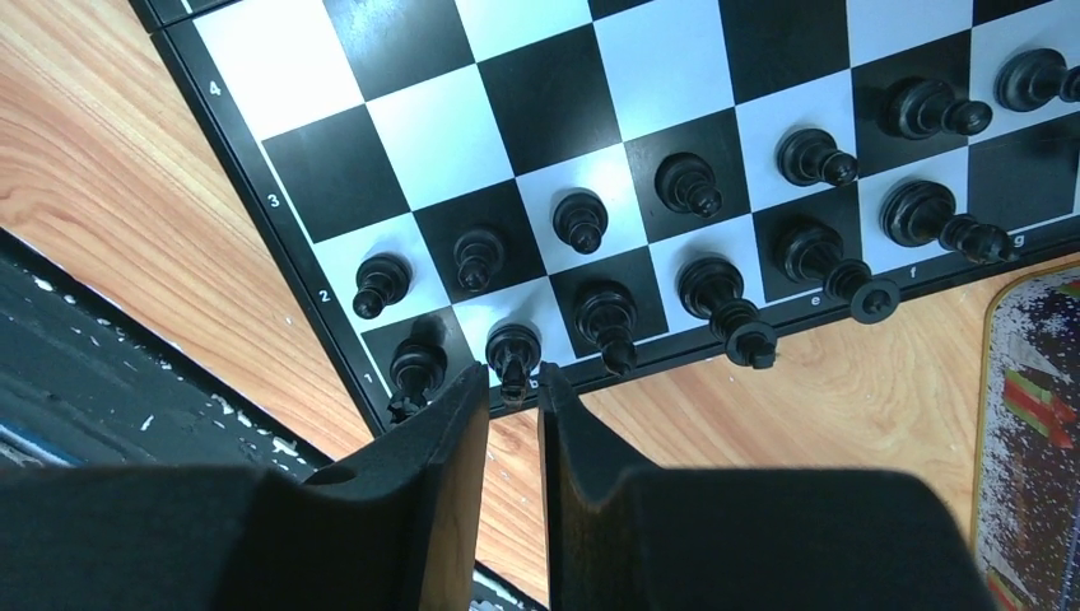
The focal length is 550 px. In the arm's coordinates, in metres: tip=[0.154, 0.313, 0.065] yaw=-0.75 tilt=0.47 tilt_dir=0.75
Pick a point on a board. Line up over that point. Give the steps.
Board: at (410, 120)
Spot straight below the gripper: (513, 335)
Gap right in the image ≈ -0.027 m
Gap up in the image ≈ 0.064 m
Image right, in the arm's axes = (cos(yaw), sin(yaw)) = (cos(-0.75), sin(-0.75)) = (0.732, -0.682)
Image up, in the arm's axes = (-sin(yaw), cos(yaw)) = (0.682, 0.732)
Move = gap right × image right + gap up × image up = -0.027 × (0.732, -0.682) + 0.064 × (0.682, 0.732) = (0.024, 0.065) m
Goal = tip + move = (0.154, 0.313) + (0.024, 0.065) = (0.178, 0.378) m
Distance to move = √(0.024² + 0.065²) = 0.069 m
Already lined up (within 0.02 m)? 0.069 ≥ 0.02, so no
